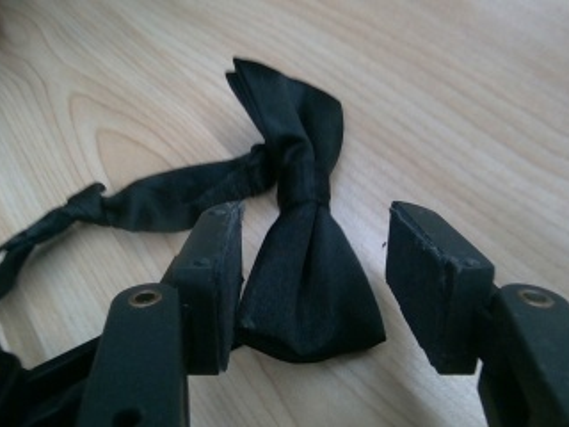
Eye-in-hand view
1. does the spot at (x=201, y=235) exceed 2 inches in distance from the camera
(yes/no)
Yes
2. does the spot at (x=457, y=378) exceed 2 inches in distance from the camera
(yes/no)
Yes
3. does the spot at (x=448, y=386) exceed 2 inches in distance from the camera
(yes/no)
Yes
4. does the spot at (x=109, y=34) exceed 10 inches in distance from the camera
(yes/no)
No
5. does the spot at (x=223, y=143) exceed 3.5 inches in distance from the camera
(yes/no)
Yes
6. does the spot at (x=408, y=214) exceed 2 inches in distance from the camera
(yes/no)
Yes
7. Give the depth of the spot at (x=297, y=349) relative to the camera.
The spot at (x=297, y=349) sits 3.8 inches from the camera.
8. How long would a straight line from the spot at (x=201, y=235) to the spot at (x=297, y=349) be?
Measured in 3D, the distance from the spot at (x=201, y=235) to the spot at (x=297, y=349) is 1.5 inches.
